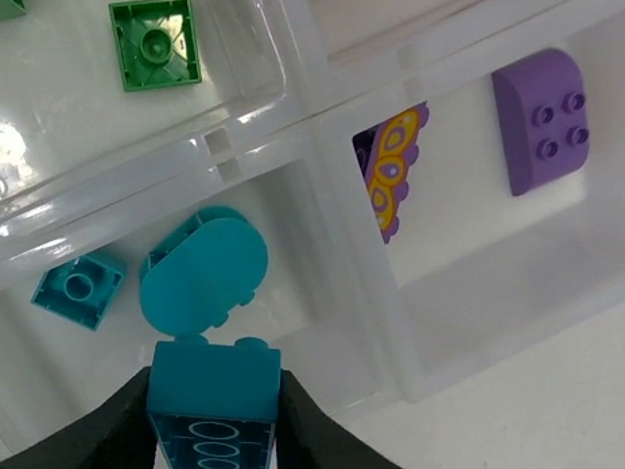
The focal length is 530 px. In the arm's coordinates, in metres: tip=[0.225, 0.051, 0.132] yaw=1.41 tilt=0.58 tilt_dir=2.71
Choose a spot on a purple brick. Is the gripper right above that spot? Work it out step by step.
Purple brick: at (543, 119)
Spot straight below the gripper: (217, 377)
Error right in the picture ≈ 0.165 m
Error up in the picture ≈ 0.073 m
Picture right, in the arm's axes = (cos(yaw), sin(yaw)) = (cos(1.41), sin(1.41)) = (0.160, 0.987)
Picture up, in the arm's axes = (-sin(yaw), cos(yaw)) = (-0.987, 0.160)
Move = error right · picture right + error up · picture up = 0.165 · (0.160, 0.987) + 0.073 · (-0.987, 0.160) = (-0.046, 0.175) m
Goal = tip + move = (0.225, 0.051) + (-0.046, 0.175) = (0.179, 0.226) m
Distance to move = √((-0.046)² + 0.175²) = 0.181 m
Lined up (within 0.02 m)? 0.181 ≥ 0.02, so no
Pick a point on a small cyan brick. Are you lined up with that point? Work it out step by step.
Small cyan brick: at (80, 287)
Spot straight below the gripper: (217, 377)
Error right in the picture ≈ -0.049 m
Error up in the picture ≈ -0.001 m
Picture right, in the arm's axes = (cos(yaw), sin(yaw)) = (cos(1.41), sin(1.41)) = (0.160, 0.987)
Picture up, in the arm's axes = (-sin(yaw), cos(yaw)) = (-0.987, 0.160)
Move = error right · picture right + error up · picture up = -0.049 · (0.160, 0.987) + (-0.001) · (-0.987, 0.160) = (-0.007, -0.049) m
Goal = tip + move = (0.225, 0.051) + (-0.007, -0.049) = (0.218, 0.002) m
Distance to move = √((-0.007)² + (-0.049)²) = 0.049 m
Lined up (within 0.02 m)? 0.049 ≥ 0.02, so no
